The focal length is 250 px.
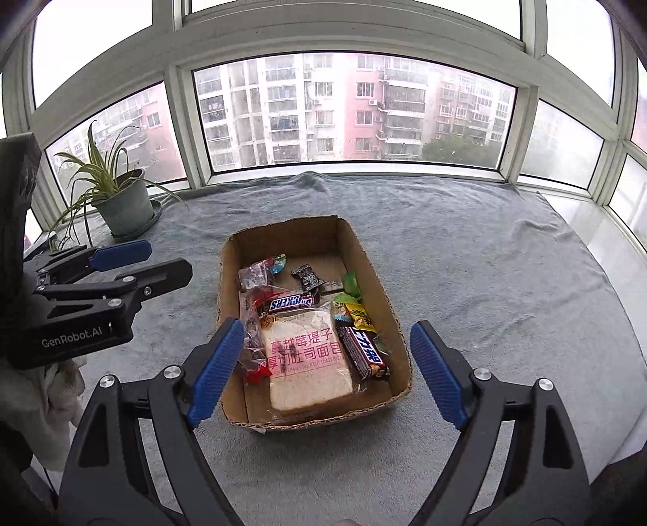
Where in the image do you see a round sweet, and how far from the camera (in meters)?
(278, 263), 0.337 meters

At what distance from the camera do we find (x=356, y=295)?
31.1cm

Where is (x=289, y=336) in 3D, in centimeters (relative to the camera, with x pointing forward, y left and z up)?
(23.9, 3.5, -8.1)

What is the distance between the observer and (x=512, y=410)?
0.172ft

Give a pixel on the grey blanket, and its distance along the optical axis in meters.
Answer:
(485,263), 0.365 meters

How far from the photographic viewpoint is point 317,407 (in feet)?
0.640

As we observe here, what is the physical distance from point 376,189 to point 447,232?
191mm

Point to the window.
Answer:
(352, 113)

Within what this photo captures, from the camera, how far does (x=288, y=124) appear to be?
0.526m

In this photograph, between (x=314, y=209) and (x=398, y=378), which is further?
(x=314, y=209)

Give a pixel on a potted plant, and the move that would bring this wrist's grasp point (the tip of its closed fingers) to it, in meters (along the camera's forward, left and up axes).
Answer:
(121, 202), offset (0.253, 0.422, 0.146)

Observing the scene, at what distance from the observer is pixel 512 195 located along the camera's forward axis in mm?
545

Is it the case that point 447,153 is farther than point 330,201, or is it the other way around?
point 447,153

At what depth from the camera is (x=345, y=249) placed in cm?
35.6

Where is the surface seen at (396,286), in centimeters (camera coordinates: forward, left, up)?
(33.9, -10.1, -4.4)

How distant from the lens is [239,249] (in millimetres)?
348

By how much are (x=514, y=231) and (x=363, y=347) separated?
0.449 meters

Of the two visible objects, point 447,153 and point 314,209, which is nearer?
point 314,209

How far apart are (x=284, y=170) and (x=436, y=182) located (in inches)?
14.91

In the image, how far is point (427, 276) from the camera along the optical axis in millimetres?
350

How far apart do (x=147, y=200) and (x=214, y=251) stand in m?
0.256

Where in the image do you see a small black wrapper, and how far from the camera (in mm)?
(308, 277), 334 mm
